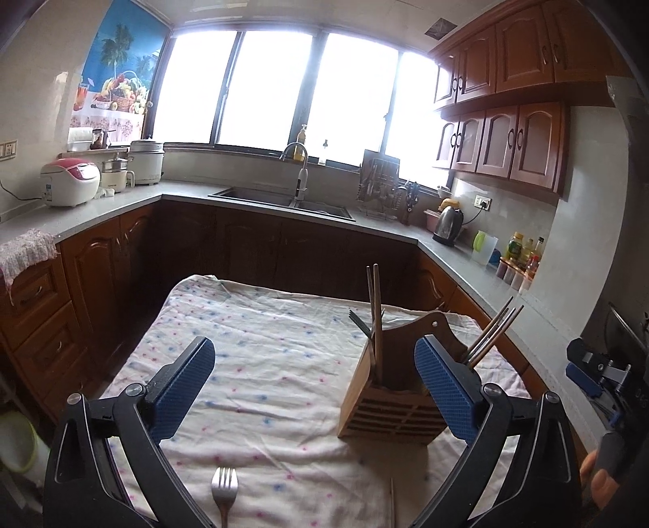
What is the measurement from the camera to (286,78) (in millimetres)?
1551

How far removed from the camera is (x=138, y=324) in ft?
3.697

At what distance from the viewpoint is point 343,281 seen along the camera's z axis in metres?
1.353

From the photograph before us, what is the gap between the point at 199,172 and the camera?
1.668m

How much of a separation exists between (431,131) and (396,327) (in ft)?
6.650

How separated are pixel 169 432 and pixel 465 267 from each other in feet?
3.873

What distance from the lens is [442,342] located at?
269 millimetres

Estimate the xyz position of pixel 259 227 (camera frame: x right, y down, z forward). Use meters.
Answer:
(-0.266, -0.198, 1.237)

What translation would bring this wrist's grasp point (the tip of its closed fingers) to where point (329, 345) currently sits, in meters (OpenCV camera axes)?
(0.033, 0.112, 0.322)

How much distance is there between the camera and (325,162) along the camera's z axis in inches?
65.75

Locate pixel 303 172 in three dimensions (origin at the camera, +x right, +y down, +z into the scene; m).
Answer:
(-0.057, -0.603, 1.524)

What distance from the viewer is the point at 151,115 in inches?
60.55

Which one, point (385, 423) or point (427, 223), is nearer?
point (385, 423)

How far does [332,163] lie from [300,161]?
11.44 inches

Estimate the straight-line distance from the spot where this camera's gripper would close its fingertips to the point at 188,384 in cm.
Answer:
7.0

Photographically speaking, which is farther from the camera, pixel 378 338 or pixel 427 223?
pixel 427 223

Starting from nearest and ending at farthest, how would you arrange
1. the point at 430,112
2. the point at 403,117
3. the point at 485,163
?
the point at 485,163 → the point at 430,112 → the point at 403,117

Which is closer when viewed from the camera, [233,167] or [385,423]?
[385,423]

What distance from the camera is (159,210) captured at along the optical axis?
3.882 ft

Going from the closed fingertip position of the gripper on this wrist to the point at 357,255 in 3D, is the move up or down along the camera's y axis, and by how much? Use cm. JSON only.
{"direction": "up", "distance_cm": 9.3}

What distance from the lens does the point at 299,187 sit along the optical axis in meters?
1.547

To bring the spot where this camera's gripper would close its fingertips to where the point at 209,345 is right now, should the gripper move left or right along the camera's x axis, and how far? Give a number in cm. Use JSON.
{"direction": "left", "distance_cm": 4.6}

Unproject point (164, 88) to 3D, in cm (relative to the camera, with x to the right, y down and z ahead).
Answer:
(-128.6, -155.3, 148.3)

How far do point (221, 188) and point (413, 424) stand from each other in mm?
1635

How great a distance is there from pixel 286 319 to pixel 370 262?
0.894 meters

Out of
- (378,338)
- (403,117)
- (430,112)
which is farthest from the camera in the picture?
(403,117)

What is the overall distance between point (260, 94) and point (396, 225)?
143.9 centimetres
